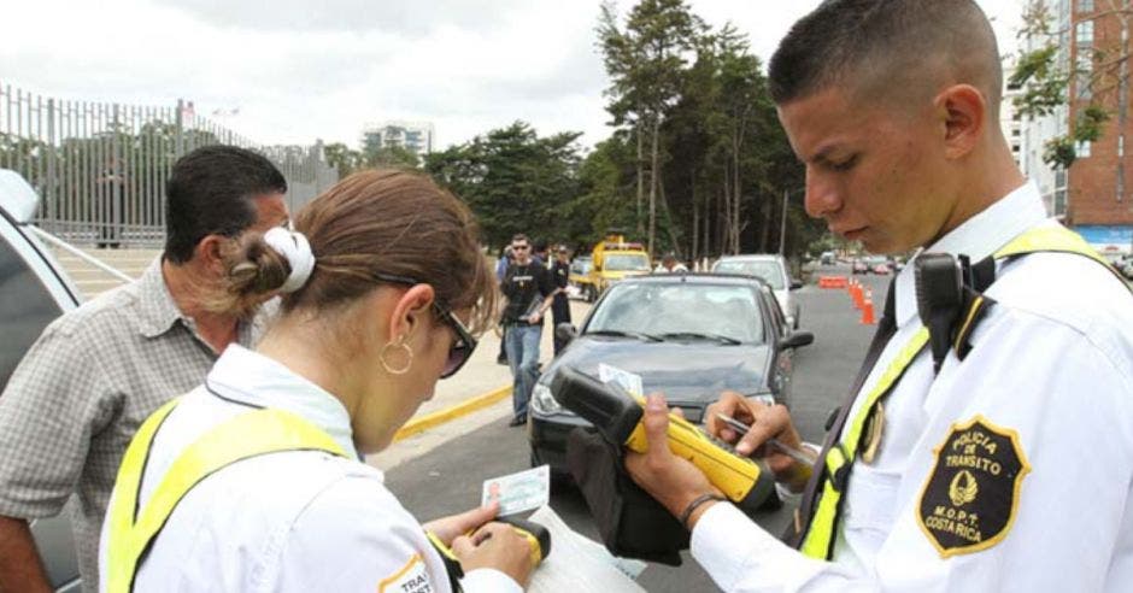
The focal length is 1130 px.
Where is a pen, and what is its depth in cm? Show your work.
Position in the image: (769, 441)
Opposite edges: (716, 415), (814, 463)
Size in pixels = √((814 - 716)² + (463 - 415)²) = 109 px
Physical size ≈ 12.8 cm
Distance from the camera = focal length × physical size / size in pixels = 1130 × 12.8 / 109 = 132.7 cm
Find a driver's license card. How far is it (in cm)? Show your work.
Position in the image: (518, 491)
Opposite edges: (480, 499), (550, 483)
Size in pixels = √((550 - 480)² + (499 - 483)²) = 72 px
Physical size ≈ 7.6 cm
Distance from the camera = focal length × physical size / size in pixels = 1130 × 7.6 / 72 = 119.3 cm
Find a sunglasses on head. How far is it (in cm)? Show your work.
Position in the image: (448, 320)
Opposite edges: (388, 274), (468, 358)
Size in pixels = √((468 - 388)² + (358 - 274)²) = 116 px
Physical size ≈ 11.2 cm
Distance from the camera = focal length × physical size / size in pixels = 1130 × 11.2 / 116 = 109.1 cm
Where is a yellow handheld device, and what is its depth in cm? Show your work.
Position in the image: (681, 435)
Opposite edges: (553, 380), (773, 491)
Size in pixels = √((773 - 553)² + (491 - 380)²) = 246 px
Physical size ≈ 25.0 cm
Distance from the camera = focal length × physical size / size in pixels = 1130 × 25.0 / 246 = 114.8 cm
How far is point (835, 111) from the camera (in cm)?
108.0
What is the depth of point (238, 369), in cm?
93.4
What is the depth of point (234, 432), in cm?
87.4
